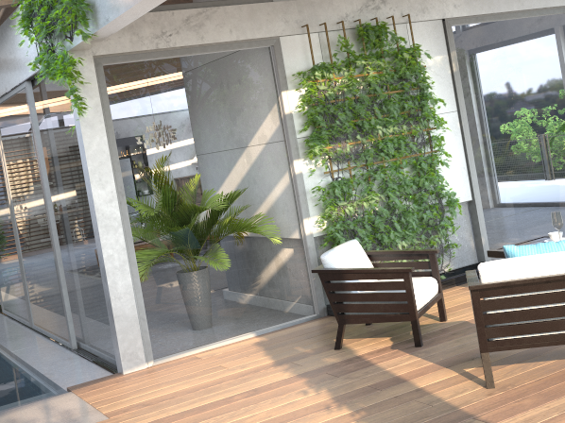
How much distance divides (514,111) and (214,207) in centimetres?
374

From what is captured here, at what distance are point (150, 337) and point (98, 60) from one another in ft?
7.81

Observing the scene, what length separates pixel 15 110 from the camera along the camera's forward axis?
28.8ft

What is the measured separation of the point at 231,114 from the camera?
7.52m

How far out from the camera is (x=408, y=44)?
849 cm

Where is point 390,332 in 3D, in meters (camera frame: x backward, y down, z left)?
(-6.94, 0.98, -0.87)

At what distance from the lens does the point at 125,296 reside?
6.97 m

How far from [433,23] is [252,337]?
3732 millimetres

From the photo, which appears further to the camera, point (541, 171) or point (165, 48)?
point (541, 171)

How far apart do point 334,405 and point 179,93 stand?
3.20 meters

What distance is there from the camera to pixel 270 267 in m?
7.71

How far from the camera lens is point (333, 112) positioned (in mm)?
7849

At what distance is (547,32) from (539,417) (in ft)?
19.5

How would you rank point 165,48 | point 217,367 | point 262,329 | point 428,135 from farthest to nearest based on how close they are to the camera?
point 428,135, point 262,329, point 165,48, point 217,367

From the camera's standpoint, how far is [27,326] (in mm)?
10134

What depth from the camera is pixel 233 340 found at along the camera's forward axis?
7476mm

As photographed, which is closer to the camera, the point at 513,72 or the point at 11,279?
the point at 513,72

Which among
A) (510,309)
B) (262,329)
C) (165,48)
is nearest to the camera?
(510,309)

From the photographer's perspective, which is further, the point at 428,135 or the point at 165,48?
the point at 428,135

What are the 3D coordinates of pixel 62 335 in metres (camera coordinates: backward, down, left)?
(-8.66, 1.29, 2.28)

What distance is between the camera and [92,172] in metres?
6.83

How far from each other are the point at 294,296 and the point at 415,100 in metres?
2.29

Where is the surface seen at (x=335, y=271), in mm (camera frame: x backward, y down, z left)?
(-6557, 460, -409)
